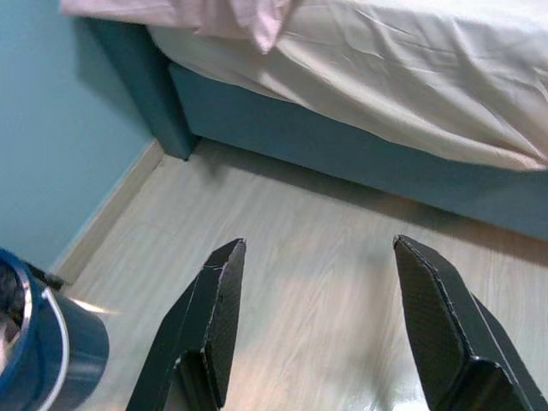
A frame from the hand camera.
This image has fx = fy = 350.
Seen from the camera, pixel x=263, y=169 lies further off than pixel x=456, y=98 by about 44.1 centimetres.
Seen from the camera, pixel x=323, y=347 lies further off than pixel x=475, y=52 by about 24.5 centimetres.
Seen from the camera, pixel x=145, y=151 lies further off than pixel x=271, y=50 by about 36.1 centimetres.
